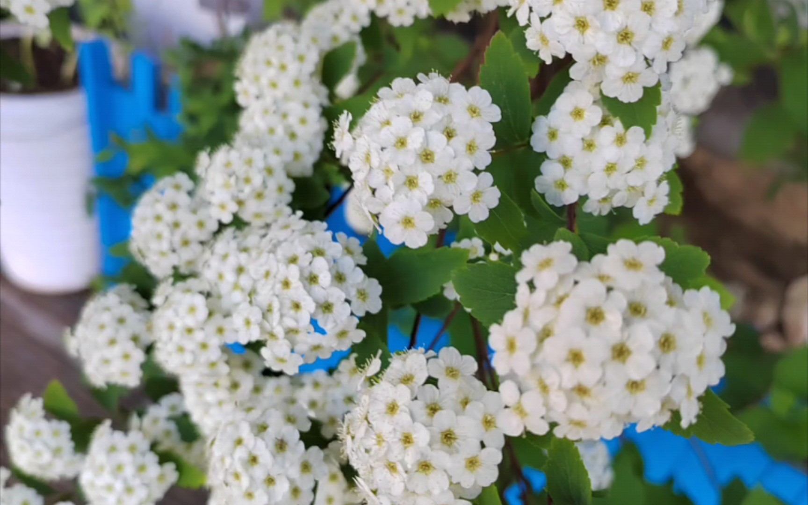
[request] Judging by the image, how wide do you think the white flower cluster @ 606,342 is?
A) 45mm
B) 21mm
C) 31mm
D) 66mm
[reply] A
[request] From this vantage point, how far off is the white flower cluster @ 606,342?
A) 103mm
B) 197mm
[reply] B
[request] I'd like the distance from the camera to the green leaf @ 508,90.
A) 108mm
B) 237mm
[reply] B
